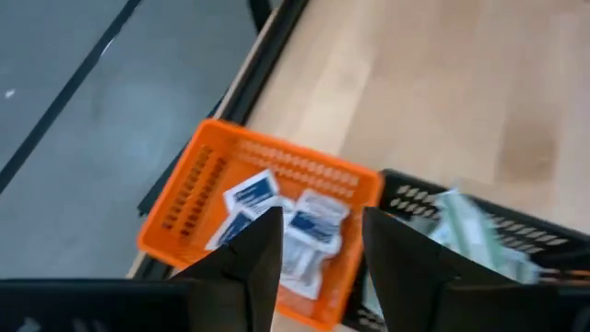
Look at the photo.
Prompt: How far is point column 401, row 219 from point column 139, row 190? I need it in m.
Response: 1.108 m

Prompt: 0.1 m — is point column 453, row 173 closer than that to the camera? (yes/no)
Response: no

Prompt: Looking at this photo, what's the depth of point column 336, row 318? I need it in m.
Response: 0.187 m

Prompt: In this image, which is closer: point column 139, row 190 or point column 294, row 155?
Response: point column 294, row 155

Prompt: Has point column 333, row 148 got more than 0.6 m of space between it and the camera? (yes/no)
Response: no

